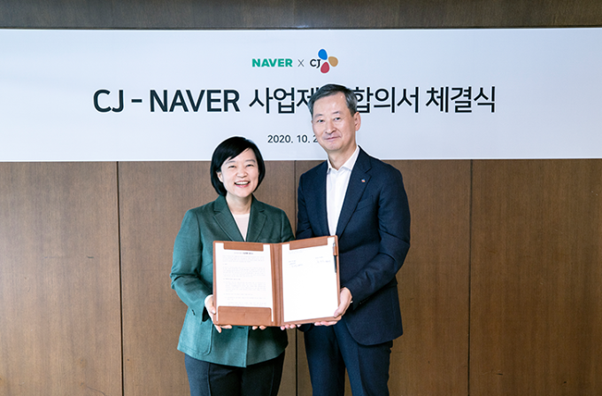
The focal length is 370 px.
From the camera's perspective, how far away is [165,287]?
2598mm

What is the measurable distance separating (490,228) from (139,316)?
2.52 metres

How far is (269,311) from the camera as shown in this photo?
4.94ft

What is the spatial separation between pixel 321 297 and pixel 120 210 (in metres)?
1.72

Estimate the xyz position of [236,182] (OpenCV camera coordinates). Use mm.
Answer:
(-276, -68, 1607)

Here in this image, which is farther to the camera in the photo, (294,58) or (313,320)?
(294,58)

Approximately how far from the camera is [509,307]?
262cm

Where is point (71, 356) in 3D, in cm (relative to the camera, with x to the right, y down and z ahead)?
(-159, 110, 259)

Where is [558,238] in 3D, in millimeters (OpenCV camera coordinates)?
(1799, 285, 2619)

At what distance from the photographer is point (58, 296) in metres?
2.58

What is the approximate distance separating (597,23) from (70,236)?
3.88 m

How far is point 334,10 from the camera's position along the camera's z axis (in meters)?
2.50

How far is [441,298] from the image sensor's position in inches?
103

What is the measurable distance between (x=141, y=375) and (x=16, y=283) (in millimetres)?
1064

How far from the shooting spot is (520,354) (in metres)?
2.64

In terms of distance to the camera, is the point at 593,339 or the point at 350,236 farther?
the point at 593,339

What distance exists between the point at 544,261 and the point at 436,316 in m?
0.85

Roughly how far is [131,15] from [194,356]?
2216 millimetres

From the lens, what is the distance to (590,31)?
2543 millimetres

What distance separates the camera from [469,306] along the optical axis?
8.63 ft

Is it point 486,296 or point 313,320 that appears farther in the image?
point 486,296
